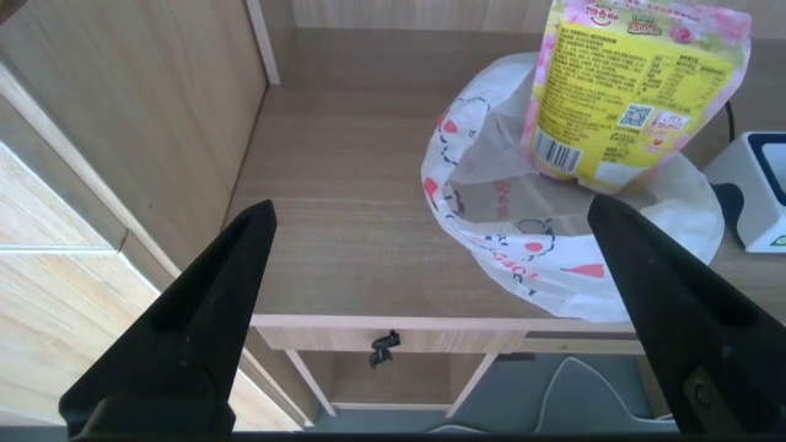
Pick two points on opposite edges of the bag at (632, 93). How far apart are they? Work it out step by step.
Real size ≈ 16.2 cm
Edges: (536, 74), (717, 111)
Size in the image = √((717 − 536)² + (111 − 74)²) = 185 px
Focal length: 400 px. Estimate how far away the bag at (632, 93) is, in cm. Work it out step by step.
Distance from the camera = focal length × real size / size in the image = 400 × 16.2 / 185 = 35.0 cm
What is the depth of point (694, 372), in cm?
7.9
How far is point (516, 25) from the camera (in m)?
0.619
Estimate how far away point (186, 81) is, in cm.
34.1
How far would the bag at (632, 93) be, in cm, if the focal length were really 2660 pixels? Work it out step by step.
Distance from the camera = focal length × real size / size in the image = 2660 × 16.2 / 185 = 232.9 cm
